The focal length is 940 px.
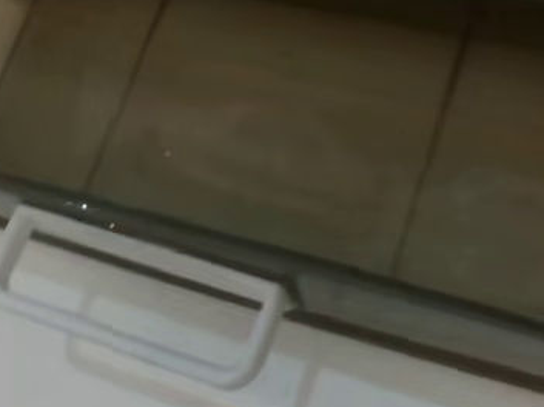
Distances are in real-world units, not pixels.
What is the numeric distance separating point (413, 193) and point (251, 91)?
3.20 inches

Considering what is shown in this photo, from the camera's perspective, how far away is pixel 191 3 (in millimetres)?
412

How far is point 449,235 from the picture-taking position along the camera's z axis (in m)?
0.353

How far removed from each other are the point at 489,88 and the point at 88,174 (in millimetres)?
168

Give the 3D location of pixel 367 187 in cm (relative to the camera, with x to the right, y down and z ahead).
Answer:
(3.7, -0.6, 36.7)

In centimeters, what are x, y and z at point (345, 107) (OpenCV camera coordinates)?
(3.0, -3.9, 37.9)

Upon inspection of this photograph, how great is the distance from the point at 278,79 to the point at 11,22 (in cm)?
13.3

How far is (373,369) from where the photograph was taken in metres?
0.340

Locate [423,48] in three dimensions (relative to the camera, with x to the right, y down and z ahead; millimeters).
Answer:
(59, -61, 372)

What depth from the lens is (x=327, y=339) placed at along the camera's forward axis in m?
0.348

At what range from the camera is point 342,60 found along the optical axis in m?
0.384

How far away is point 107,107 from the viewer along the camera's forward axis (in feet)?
1.337

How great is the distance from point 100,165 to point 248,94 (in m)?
0.071

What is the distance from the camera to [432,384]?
13.12 inches

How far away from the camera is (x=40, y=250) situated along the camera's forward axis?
0.393m

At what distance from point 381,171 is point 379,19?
0.212ft

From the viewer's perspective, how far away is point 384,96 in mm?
374

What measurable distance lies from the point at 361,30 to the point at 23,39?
15.7 centimetres
